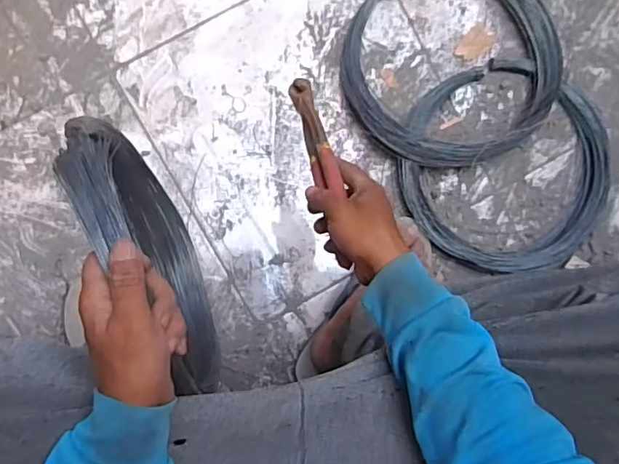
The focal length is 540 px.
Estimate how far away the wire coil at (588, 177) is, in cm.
77.1
